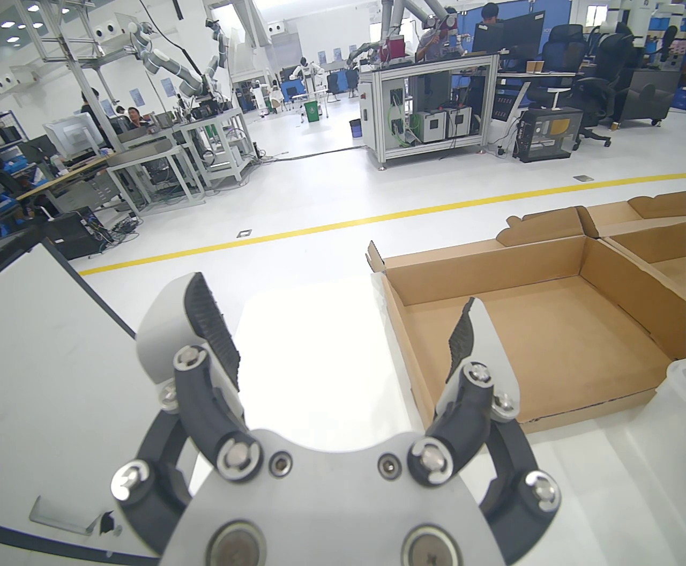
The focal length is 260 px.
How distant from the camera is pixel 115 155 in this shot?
3.032 meters

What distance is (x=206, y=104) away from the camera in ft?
10.743

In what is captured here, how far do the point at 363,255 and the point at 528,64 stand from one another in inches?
97.85

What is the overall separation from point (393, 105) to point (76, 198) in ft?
12.389

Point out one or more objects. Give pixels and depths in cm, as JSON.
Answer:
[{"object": "line stand workbenches", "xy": [155, 155], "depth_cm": 295.4}, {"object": "open-frame equipment rack", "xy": [428, 108], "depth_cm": 279.7}, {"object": "green bin", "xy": [311, 111], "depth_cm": 559.2}]

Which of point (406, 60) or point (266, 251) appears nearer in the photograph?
point (266, 251)

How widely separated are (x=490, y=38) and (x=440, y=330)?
139.65 inches

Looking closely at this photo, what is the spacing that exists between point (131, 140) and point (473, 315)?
4540 mm

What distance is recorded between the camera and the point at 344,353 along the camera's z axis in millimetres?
362

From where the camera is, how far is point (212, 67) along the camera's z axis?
362.3 cm

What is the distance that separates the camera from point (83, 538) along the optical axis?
32.8 cm

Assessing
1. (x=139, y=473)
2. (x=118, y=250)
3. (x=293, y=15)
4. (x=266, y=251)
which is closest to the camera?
(x=139, y=473)

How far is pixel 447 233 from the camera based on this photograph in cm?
177.5

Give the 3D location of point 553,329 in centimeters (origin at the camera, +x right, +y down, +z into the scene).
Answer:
(29.0, 5.6, 32.6)

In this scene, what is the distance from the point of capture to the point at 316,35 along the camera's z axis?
5.102 meters

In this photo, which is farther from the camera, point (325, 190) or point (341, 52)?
point (341, 52)

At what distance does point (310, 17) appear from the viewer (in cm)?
491.2

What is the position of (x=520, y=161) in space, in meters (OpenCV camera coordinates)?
(1.862, -1.258, 2.478)
